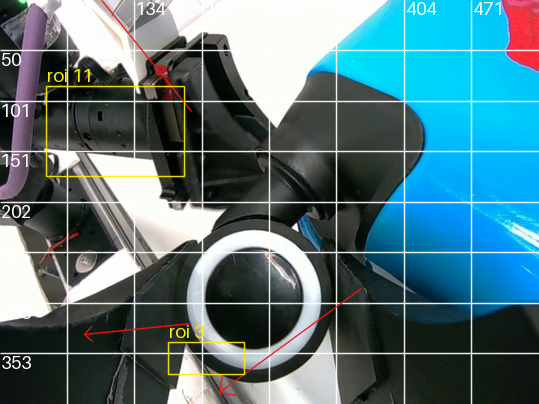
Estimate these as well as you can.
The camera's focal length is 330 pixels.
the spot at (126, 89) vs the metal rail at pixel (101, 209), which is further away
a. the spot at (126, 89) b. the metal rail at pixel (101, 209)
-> b
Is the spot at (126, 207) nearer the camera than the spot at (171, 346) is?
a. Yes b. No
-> b
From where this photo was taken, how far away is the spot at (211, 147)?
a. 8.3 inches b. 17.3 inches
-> a
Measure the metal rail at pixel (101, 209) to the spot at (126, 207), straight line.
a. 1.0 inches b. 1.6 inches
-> b
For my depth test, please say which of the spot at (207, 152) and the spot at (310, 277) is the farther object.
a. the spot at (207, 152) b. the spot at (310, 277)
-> a
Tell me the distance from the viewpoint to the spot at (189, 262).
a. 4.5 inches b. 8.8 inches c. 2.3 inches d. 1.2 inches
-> a
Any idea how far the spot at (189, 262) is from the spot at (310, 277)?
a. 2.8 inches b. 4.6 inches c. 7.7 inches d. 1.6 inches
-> d
